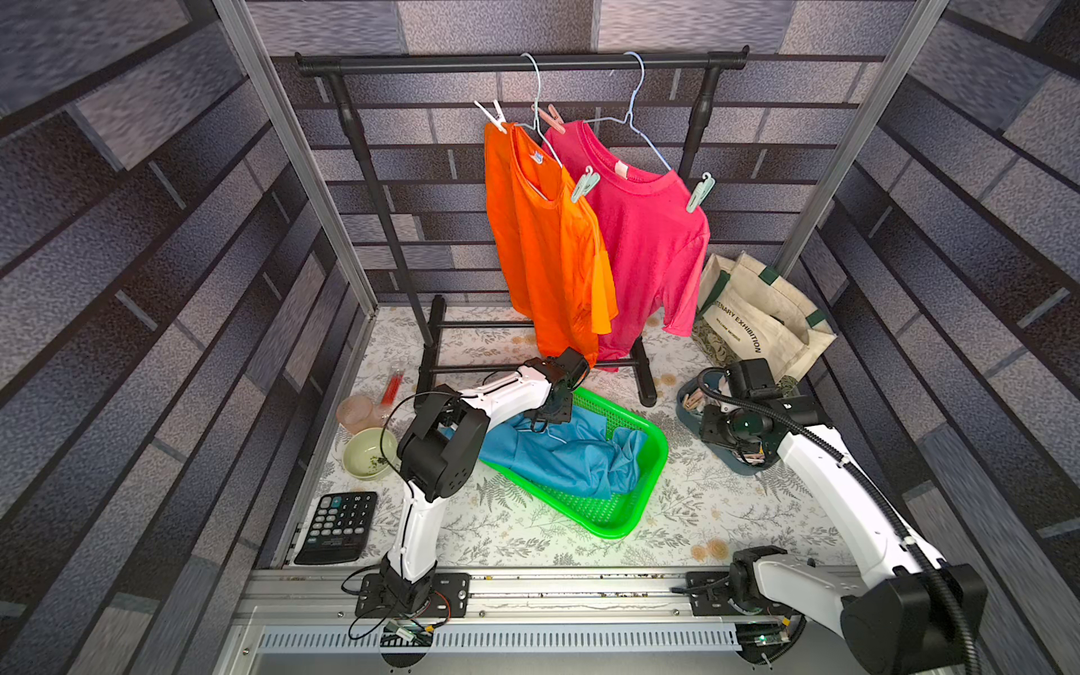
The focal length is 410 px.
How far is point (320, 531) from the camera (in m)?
0.808
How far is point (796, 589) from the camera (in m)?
0.560
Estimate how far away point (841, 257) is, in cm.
93.7
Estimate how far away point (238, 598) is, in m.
0.742
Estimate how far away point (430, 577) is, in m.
0.685
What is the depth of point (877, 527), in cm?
43.3
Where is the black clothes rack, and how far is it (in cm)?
(640, 346), 111.3 cm
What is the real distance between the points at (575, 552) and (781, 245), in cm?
94.8
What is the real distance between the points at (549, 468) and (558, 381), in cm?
24.2
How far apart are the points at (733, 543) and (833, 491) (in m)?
0.414
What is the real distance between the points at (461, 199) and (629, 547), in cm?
87.3
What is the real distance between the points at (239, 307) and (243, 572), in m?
0.491
